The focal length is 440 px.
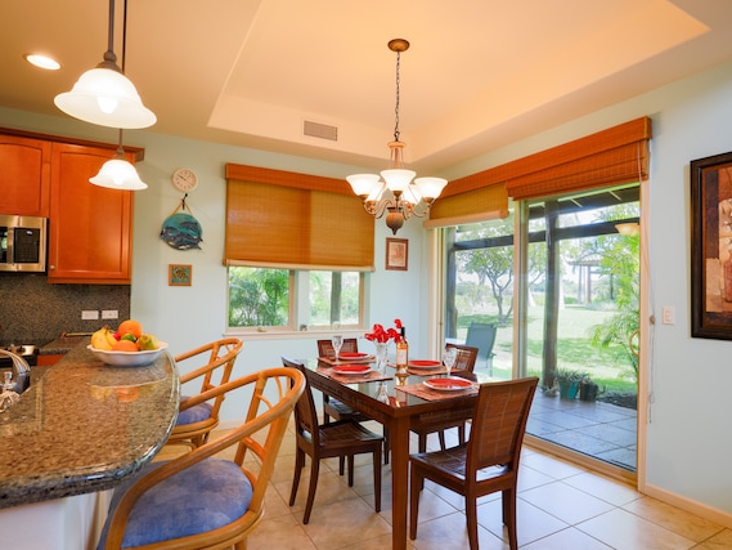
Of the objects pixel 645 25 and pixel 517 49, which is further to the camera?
pixel 517 49

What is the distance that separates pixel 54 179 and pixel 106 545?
291cm

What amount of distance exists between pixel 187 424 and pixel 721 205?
310cm

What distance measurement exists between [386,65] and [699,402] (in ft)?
9.69

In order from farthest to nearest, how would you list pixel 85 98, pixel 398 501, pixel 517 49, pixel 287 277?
pixel 287 277 → pixel 517 49 → pixel 398 501 → pixel 85 98

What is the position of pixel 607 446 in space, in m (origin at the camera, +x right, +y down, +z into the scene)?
(1.75, 1.24, 3.14)

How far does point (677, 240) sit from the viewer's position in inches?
105

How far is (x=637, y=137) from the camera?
281cm

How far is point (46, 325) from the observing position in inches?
133

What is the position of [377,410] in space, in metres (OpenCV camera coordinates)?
(0.06, 0.67, 2.16)

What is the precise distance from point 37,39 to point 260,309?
2.60 meters

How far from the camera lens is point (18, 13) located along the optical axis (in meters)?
2.16

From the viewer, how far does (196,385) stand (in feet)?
12.6

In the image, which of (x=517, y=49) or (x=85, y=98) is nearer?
(x=85, y=98)

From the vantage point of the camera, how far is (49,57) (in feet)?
8.37

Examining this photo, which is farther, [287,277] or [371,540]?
[287,277]

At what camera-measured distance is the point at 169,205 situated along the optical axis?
12.5 ft

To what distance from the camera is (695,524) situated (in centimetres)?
240

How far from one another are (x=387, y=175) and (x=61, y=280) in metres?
2.48

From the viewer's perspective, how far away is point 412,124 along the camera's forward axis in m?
4.27

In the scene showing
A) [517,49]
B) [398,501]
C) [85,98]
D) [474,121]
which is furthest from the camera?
[474,121]

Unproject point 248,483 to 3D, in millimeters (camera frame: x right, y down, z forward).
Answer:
(-375, 670, 1417)

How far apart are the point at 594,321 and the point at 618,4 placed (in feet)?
6.73
